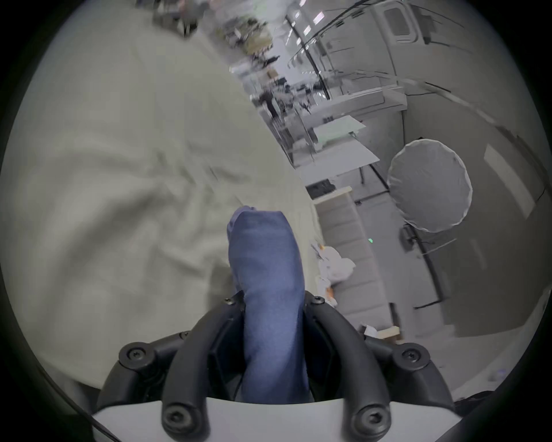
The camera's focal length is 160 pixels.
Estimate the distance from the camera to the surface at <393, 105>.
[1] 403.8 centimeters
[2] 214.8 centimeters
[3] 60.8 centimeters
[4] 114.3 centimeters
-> [1] 403.8 centimeters
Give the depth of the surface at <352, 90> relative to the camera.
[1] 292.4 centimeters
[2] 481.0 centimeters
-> [2] 481.0 centimeters
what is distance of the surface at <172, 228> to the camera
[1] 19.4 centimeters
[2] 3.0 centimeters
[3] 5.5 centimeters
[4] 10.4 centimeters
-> [1] 19.4 centimeters
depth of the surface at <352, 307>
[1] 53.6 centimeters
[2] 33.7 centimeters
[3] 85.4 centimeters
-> [3] 85.4 centimeters
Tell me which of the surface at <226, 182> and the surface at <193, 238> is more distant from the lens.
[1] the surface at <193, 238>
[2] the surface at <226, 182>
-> [2] the surface at <226, 182>
